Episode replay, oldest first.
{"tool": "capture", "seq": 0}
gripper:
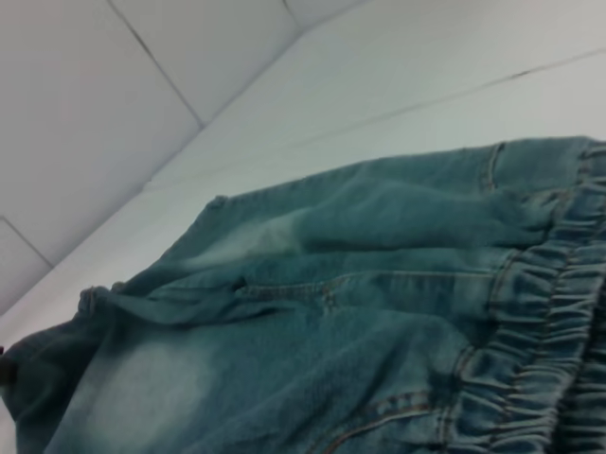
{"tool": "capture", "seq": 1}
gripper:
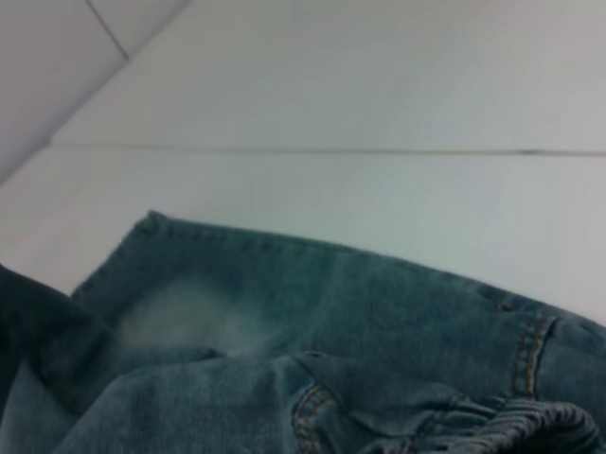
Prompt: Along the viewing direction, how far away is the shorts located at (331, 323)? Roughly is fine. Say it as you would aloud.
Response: Fourteen inches.

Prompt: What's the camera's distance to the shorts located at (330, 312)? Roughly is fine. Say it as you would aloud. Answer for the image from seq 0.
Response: Fourteen inches.

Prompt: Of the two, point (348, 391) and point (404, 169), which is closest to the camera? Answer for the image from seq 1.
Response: Point (348, 391).

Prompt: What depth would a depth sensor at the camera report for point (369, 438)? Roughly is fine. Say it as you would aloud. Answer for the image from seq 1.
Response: Eleven inches.

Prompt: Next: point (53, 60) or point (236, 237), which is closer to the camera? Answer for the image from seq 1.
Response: Point (236, 237).

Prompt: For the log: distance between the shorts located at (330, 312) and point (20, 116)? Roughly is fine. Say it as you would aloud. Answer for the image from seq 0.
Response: Thirty inches.

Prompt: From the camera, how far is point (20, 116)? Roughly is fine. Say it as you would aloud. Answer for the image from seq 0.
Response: Thirty-five inches.

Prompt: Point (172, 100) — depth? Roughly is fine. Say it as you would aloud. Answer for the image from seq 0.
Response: Forty-two inches.

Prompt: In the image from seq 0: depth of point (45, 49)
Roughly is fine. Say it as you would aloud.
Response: Thirty-seven inches.

